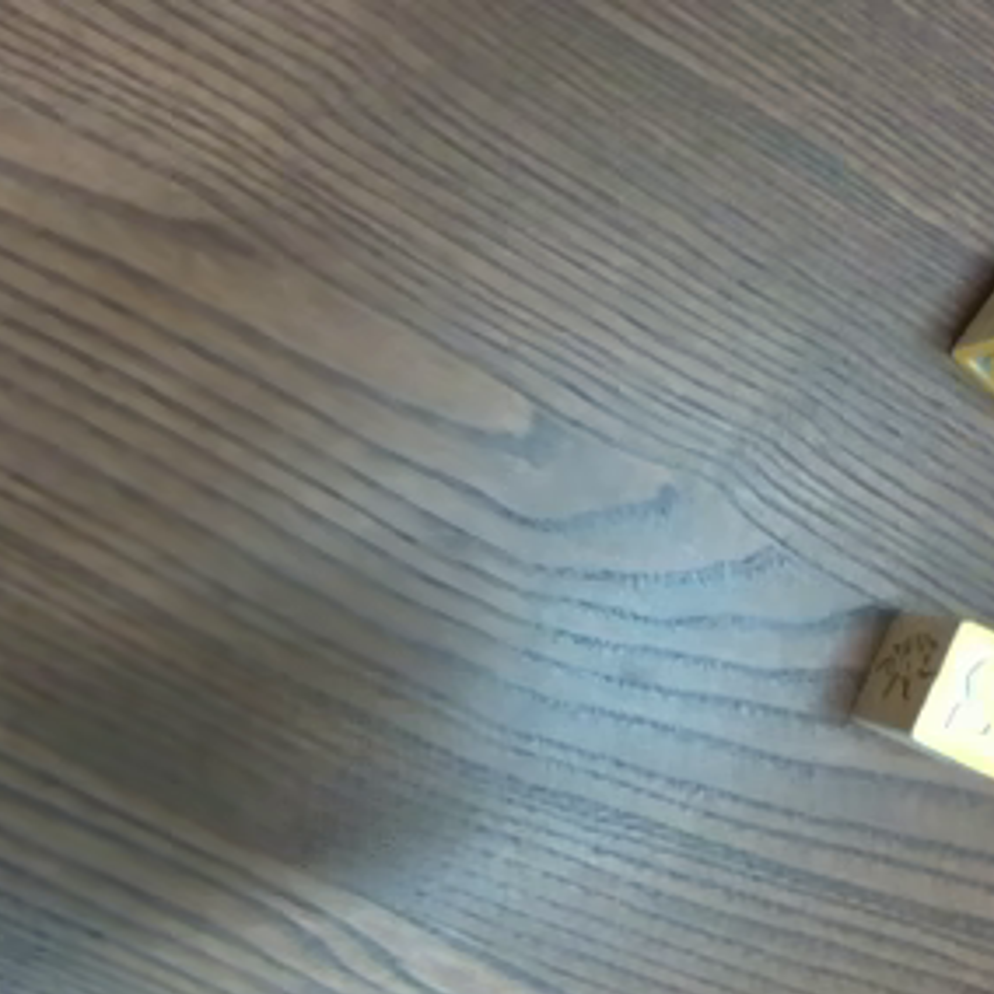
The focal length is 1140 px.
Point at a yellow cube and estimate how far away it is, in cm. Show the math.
Position in the image: (964, 687)
Opposite edges: (935, 754), (986, 632)
Apparent size = √((986 − 935)² + (754 − 632)²) = 132 px
Actual size ≈ 3.1 cm
Depth = focal length × actual size / apparent size = 1140 × 3.1 / 132 = 26.8 cm
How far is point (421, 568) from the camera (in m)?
0.268
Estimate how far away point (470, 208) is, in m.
0.265
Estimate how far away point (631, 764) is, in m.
0.281
